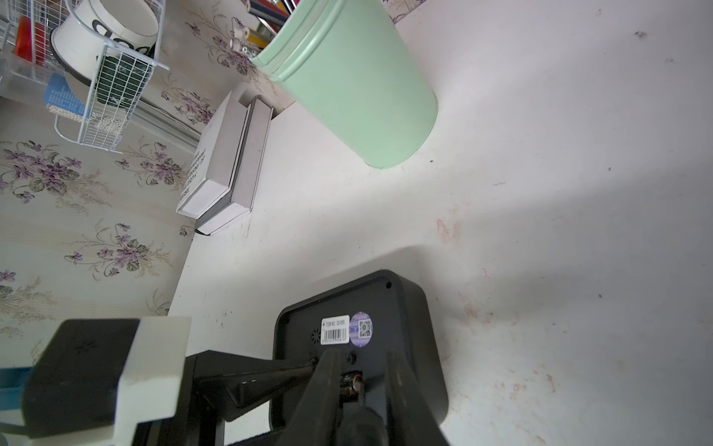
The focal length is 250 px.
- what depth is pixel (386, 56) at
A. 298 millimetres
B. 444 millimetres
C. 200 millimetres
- C
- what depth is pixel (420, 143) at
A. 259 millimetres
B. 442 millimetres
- A
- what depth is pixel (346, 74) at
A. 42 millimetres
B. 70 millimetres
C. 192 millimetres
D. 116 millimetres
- C
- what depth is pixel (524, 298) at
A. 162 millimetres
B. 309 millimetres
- A
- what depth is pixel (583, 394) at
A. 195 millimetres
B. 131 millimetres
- B
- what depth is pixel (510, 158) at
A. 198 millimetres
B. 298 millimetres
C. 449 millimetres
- A
